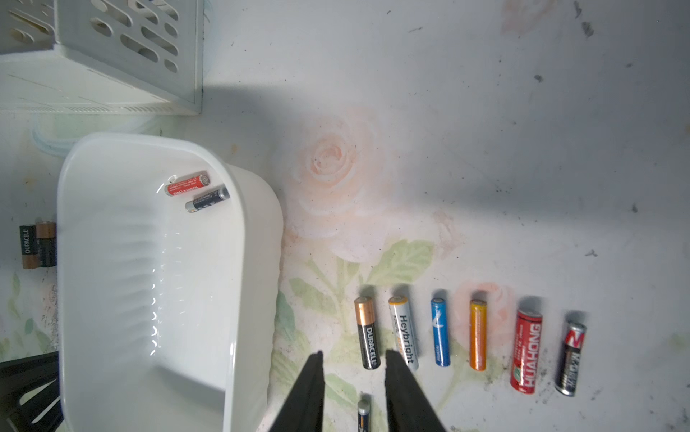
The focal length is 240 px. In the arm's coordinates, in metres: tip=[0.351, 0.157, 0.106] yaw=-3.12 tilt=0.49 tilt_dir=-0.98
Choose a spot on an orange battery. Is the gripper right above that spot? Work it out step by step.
Orange battery: pixel (478, 306)
Where the gripper would land: (382, 286)
Gap right in the picture: about 0.065 m
Gap up in the picture: about -0.005 m
Picture right, in the arm's axes = (cos(yaw), sin(yaw)) = (cos(-3.12), sin(-3.12)) = (-1.000, -0.022)
Picture up, in the arm's axes = (-sin(yaw), cos(yaw)) = (0.022, -1.000)
Move = gap right * picture right + gap up * picture up = 0.065 * (-1.000, -0.022) + (-0.005) * (0.022, -1.000) = (-0.065, 0.004) m
New position = tip + move = (0.351, 0.157) + (-0.065, 0.004) = (0.286, 0.161) m
Distance to move = sqrt((-0.065)^2 + 0.004^2) = 0.065 m
Lined up (within 0.02 m)? 0.065 >= 0.02, so no
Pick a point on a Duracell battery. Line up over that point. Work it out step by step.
Duracell battery: pixel (365, 302)
Where the gripper would land: (382, 286)
Gap right in the picture: about -0.011 m
Gap up in the picture: about -0.009 m
Picture right, in the arm's axes = (cos(yaw), sin(yaw)) = (cos(-3.12), sin(-3.12)) = (-1.000, -0.022)
Picture up, in the arm's axes = (-sin(yaw), cos(yaw)) = (0.022, -1.000)
Move = gap right * picture right + gap up * picture up = -0.011 * (-1.000, -0.022) + (-0.009) * (0.022, -1.000) = (0.011, 0.009) m
New position = tip + move = (0.351, 0.157) + (0.011, 0.009) = (0.362, 0.166) m
Distance to move = sqrt(0.011^2 + 0.009^2) = 0.014 m
Lined up before moving (within 0.02 m)? 0.014 < 0.02, so yes
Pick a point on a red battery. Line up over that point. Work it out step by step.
Red battery: pixel (199, 180)
Where the gripper would land: (382, 286)
Gap right in the picture: about -0.159 m
Gap up in the picture: about 0.076 m
Picture right, in the arm's axes = (cos(yaw), sin(yaw)) = (cos(-3.12), sin(-3.12)) = (-1.000, -0.022)
Picture up, in the arm's axes = (-sin(yaw), cos(yaw)) = (0.022, -1.000)
Move = gap right * picture right + gap up * picture up = -0.159 * (-1.000, -0.022) + 0.076 * (0.022, -1.000) = (0.161, -0.073) m
New position = tip + move = (0.351, 0.157) + (0.161, -0.073) = (0.512, 0.084) m
Distance to move = sqrt(0.161^2 + (-0.073)^2) = 0.177 m
Lined up before moving (within 0.02 m)? 0.177 >= 0.02, so no
